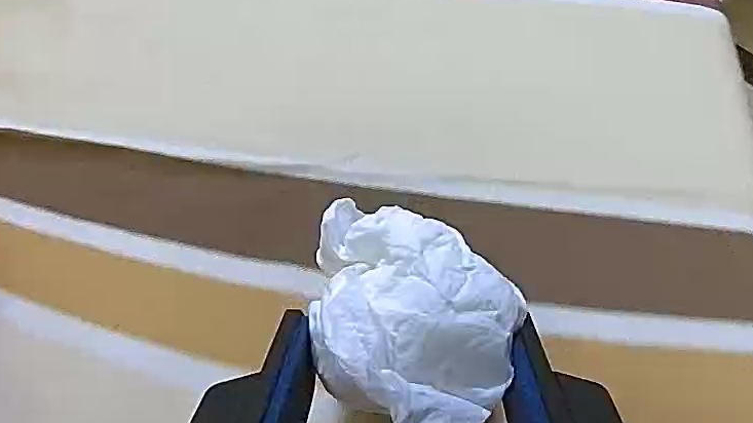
Can the hand, opened 90mm, get around the crumpled white paper-tissue ball at [413, 322]?
yes
What distance separates the crumpled white paper-tissue ball at [413, 322] from the camera (millimeters)?
Estimated at 102mm.
